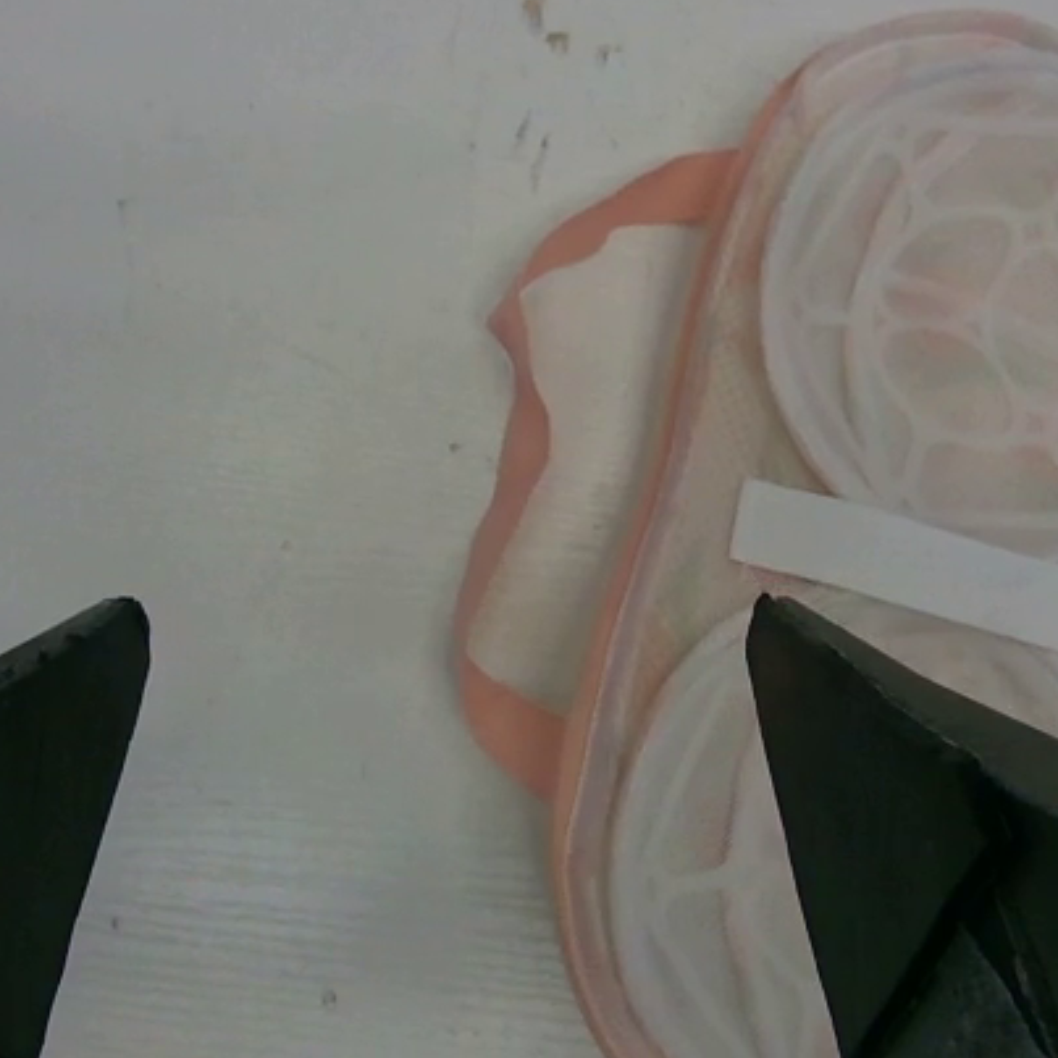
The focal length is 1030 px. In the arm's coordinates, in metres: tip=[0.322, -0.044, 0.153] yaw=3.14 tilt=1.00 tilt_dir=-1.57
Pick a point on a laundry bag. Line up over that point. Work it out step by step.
Laundry bag: pixel (922, 460)
Where the gripper would land: (481, 610)
Error right in the picture ≈ 0.120 m
Error up in the picture ≈ 0.041 m
Picture right, in the arm's axes = (cos(yaw), sin(yaw)) = (cos(3.14), sin(3.14)) = (-1.000, 0.002)
Picture up, in the arm's axes = (-sin(yaw), cos(yaw)) = (-0.002, -1.000)
Move = error right × picture right + error up × picture up = 0.120 × (-1.000, 0.002) + 0.041 × (-0.002, -1.000) = (-0.120, -0.041) m
Target = tip + move = (0.322, -0.044) + (-0.120, -0.041) = (0.202, -0.085) m
Length of the move = √((-0.120)² + (-0.041)²) = 0.127 m
Lined up already (within 0.02 m)? 0.127 ≥ 0.02, so no
